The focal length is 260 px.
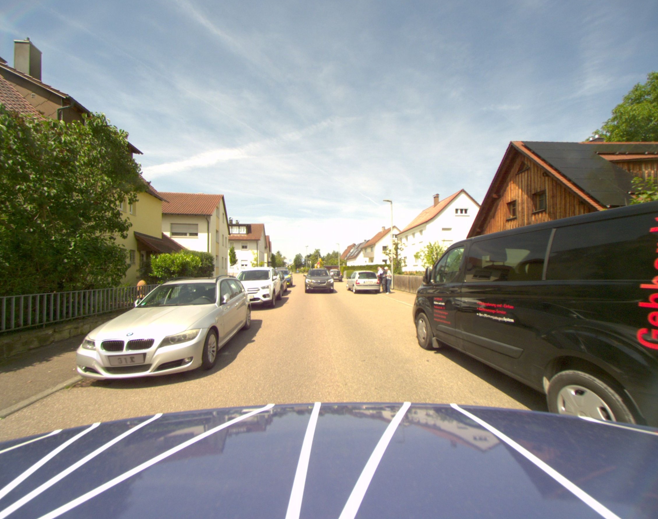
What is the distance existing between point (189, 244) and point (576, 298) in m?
26.6

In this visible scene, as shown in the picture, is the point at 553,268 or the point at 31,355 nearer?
the point at 553,268

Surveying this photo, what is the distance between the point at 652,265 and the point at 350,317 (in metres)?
7.52

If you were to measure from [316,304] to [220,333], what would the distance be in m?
7.78

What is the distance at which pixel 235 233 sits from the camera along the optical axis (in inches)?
1699

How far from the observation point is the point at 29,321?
4.82 metres

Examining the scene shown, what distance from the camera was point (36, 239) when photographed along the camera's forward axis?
6.23 meters

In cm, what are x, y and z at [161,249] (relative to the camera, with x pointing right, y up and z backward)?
(-1020, 56, -1565)

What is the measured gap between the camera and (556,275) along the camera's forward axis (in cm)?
236

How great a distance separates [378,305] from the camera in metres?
11.9

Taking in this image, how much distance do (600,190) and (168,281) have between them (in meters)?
20.2

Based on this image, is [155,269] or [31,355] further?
[155,269]

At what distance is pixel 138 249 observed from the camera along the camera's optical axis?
1470cm

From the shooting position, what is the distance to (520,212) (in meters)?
17.8

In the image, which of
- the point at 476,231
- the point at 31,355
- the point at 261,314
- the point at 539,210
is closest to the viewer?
the point at 31,355

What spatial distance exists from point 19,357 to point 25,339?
41 cm

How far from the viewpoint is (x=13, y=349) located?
14.1 ft

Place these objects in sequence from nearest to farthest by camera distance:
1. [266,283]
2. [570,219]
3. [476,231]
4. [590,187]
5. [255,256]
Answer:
[266,283], [590,187], [570,219], [476,231], [255,256]

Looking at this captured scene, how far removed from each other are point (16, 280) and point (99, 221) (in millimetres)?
3043

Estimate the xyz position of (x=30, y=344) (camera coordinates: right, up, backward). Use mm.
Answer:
(-5505, -1565, -4561)

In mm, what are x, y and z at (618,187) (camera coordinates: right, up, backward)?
(13855, 3415, -13553)

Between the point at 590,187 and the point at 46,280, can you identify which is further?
the point at 590,187

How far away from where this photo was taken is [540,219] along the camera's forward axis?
53.7 feet
